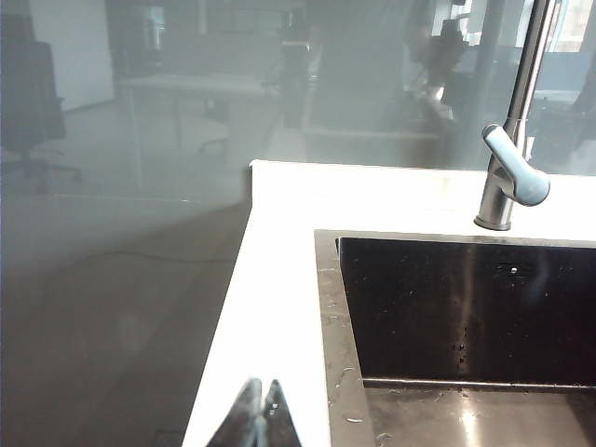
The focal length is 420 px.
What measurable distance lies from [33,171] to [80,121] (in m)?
0.105

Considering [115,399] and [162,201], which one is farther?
[115,399]

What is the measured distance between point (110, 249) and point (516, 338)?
1.947 feet

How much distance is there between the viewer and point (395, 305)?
0.530 metres

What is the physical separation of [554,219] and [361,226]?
0.295 metres

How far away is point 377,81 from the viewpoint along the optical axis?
0.589 meters

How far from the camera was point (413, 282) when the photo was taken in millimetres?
520

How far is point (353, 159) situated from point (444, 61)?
0.180 meters

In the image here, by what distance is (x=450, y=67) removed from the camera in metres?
0.587

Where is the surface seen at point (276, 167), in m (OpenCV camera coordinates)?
(-0.043, -0.084, 0.614)

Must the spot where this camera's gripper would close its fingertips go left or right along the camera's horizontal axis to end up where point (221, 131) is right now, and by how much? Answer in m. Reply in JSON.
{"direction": "left", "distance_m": 0.111}

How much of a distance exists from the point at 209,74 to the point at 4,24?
0.265m

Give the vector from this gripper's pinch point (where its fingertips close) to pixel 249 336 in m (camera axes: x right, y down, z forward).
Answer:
(-0.034, 0.047, 0.227)

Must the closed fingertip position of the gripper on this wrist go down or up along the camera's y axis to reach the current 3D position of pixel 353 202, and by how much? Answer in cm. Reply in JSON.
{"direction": "up", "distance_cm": 7.1}

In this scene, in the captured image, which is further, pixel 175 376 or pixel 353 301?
pixel 175 376

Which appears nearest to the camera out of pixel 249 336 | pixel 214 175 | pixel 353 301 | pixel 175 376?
pixel 249 336

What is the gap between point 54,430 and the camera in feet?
2.543

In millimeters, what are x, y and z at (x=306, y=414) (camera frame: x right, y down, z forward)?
(1, 114, 255)

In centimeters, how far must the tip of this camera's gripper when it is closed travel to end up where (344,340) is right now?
23.5

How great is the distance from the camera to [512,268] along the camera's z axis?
0.518 meters

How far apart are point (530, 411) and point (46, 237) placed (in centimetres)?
71.8

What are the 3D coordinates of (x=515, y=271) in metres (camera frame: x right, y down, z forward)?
(0.256, 0.057, 0.520)

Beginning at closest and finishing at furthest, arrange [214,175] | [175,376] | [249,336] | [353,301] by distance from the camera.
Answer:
[249,336], [353,301], [214,175], [175,376]

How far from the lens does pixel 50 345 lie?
71.0cm

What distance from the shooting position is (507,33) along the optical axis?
573mm

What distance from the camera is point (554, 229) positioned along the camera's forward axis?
58.5cm

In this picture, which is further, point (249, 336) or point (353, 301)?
point (353, 301)
